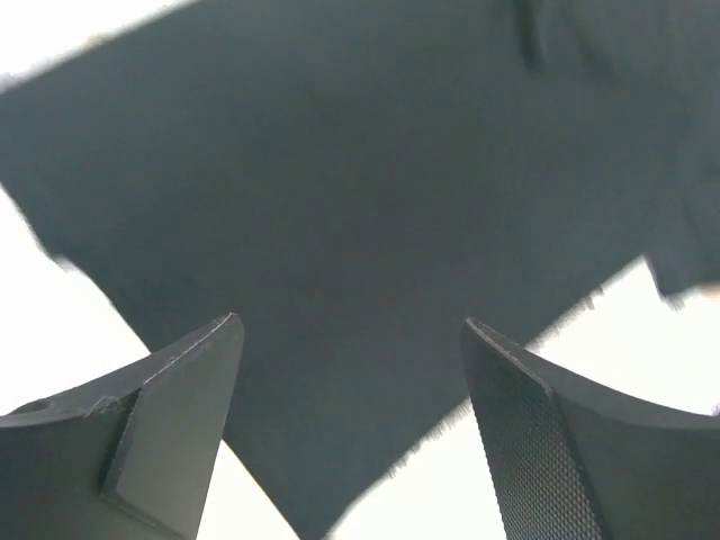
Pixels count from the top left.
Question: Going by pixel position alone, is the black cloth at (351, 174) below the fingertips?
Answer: No.

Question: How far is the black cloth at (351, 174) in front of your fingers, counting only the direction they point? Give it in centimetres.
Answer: 18.4 cm.

